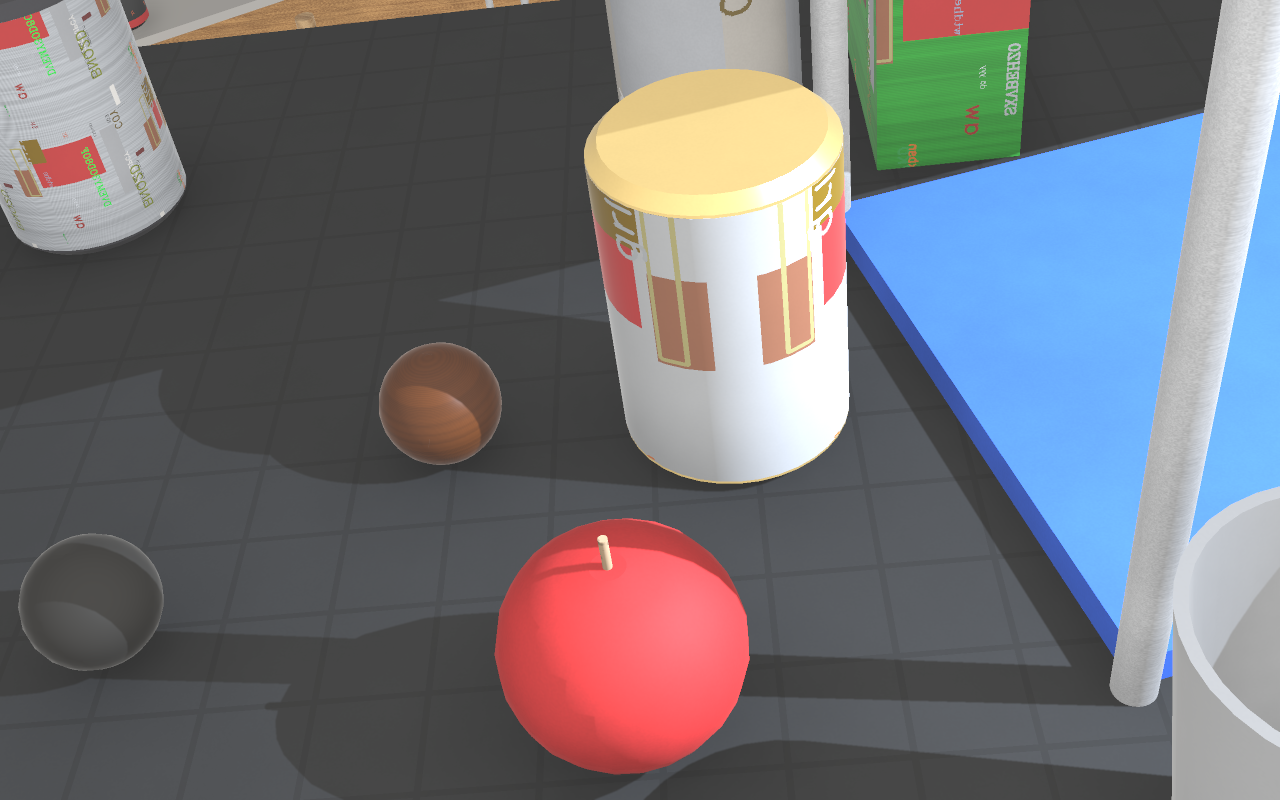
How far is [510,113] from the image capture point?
651 mm

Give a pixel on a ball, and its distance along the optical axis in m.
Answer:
(440, 403), 0.460 m

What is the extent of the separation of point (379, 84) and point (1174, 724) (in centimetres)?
49.0

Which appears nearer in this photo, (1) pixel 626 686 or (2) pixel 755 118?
(1) pixel 626 686

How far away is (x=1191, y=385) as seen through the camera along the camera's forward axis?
1.027 ft

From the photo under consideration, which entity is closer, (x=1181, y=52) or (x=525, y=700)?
(x=525, y=700)

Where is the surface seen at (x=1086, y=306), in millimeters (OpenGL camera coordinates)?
(149, 31, -492)

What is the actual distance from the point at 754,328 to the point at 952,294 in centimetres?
11.4

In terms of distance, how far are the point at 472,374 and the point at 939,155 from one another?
0.22m

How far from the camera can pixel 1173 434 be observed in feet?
1.06

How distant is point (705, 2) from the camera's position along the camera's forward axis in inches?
18.70

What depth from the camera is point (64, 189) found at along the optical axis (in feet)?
1.90

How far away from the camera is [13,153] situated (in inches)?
22.40

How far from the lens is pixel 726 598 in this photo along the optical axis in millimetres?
371

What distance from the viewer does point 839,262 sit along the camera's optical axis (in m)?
0.43

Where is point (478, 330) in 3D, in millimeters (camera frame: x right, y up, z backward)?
(-59, 25, -539)

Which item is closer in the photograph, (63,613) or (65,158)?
(63,613)

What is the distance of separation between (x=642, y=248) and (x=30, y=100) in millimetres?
281
